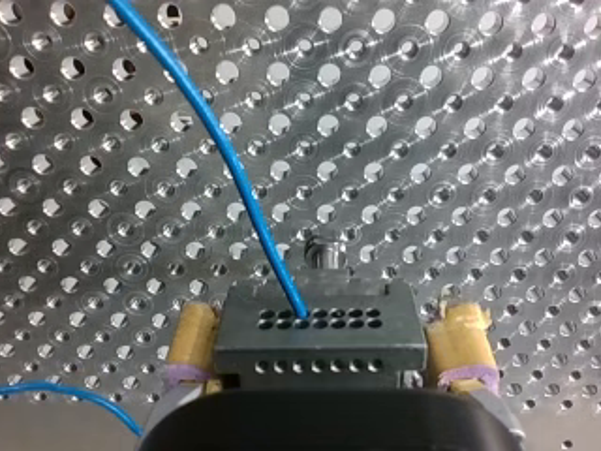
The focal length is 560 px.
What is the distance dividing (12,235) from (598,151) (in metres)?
0.26

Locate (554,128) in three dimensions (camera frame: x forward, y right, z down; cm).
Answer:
(23.0, 10.4, -4.0)

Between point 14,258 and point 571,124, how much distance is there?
9.93 inches

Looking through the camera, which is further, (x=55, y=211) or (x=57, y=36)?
(x=55, y=211)

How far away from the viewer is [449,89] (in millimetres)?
225

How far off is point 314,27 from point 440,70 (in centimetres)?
5.2

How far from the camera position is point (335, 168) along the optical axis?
0.792 ft

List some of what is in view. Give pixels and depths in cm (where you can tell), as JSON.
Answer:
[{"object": "grey connector block", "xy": [320, 329], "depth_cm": 12.3}, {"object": "thin blue cable", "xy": [233, 160]}]

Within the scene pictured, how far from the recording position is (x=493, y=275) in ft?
0.86

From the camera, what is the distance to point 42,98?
0.768 ft

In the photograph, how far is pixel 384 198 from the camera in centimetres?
24.7

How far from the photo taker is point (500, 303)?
0.27 m

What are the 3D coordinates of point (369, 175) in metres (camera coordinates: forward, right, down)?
(0.242, 0.030, -0.021)

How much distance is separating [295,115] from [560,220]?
126mm

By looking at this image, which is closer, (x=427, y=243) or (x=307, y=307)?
(x=307, y=307)

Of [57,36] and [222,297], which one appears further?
[222,297]

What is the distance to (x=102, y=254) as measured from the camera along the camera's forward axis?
0.27 metres

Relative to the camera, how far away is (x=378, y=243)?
0.842ft
